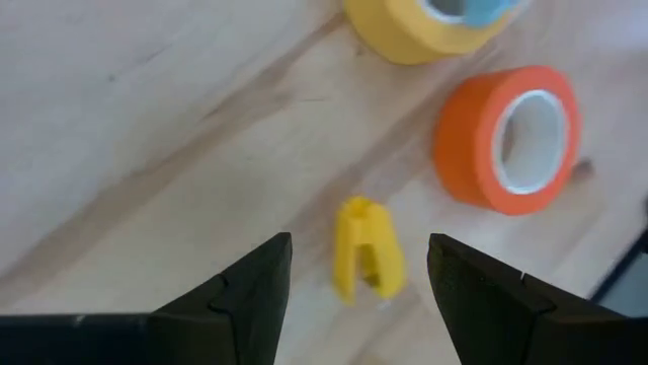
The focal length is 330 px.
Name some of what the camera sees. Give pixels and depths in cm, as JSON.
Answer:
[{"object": "orange tape", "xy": [511, 137], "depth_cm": 15.5}, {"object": "small yellow stapler remover", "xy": [367, 248], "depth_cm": 12.2}]

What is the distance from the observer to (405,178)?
0.461 feet

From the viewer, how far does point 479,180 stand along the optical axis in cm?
12.7

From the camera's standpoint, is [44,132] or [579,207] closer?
[44,132]

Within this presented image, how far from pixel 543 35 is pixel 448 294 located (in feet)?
0.47

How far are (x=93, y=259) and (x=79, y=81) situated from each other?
53 millimetres

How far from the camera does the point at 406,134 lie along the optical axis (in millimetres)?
137

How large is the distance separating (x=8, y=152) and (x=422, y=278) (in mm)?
156

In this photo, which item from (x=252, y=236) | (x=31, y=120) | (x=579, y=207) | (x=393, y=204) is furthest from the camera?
(x=579, y=207)

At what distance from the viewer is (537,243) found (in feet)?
0.60

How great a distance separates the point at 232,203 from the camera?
4.49 inches

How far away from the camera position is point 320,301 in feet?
0.44

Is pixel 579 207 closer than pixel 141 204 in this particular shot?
No

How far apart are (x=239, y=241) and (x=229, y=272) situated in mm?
42

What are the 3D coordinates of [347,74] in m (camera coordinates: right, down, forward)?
(0.008, -0.042, 0.123)

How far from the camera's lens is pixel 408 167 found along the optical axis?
0.14 m

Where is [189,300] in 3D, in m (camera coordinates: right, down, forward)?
(-0.026, 0.022, 0.063)

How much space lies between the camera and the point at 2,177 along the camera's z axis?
0.09 meters
